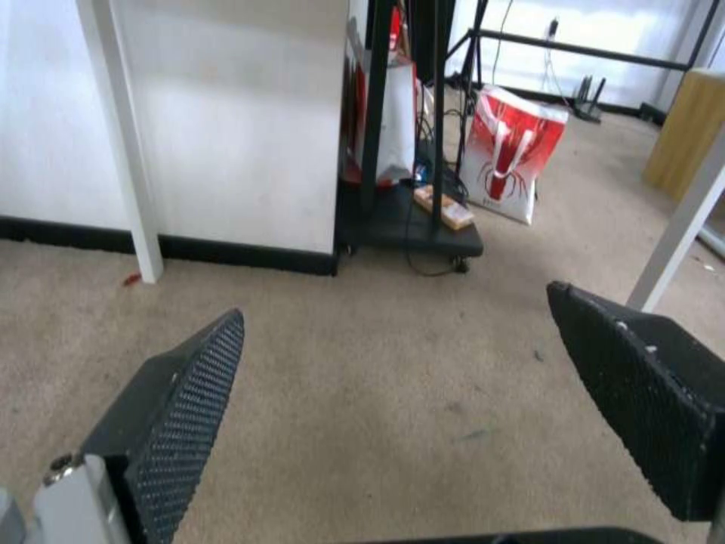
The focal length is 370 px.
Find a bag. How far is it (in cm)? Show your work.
Location: (514, 134)
Endpoints: (467, 139), (543, 166)
Size in the image = sqrt((543 - 467)**2 + (166 - 139)**2) = 81 px
Actual size ~ 25.8 cm
Distance from the camera = focal length * actual size / size in the image = 370 * 25.8 / 81 = 117.9 cm
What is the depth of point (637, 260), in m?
1.234
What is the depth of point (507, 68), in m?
2.653
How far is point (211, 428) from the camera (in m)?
0.095
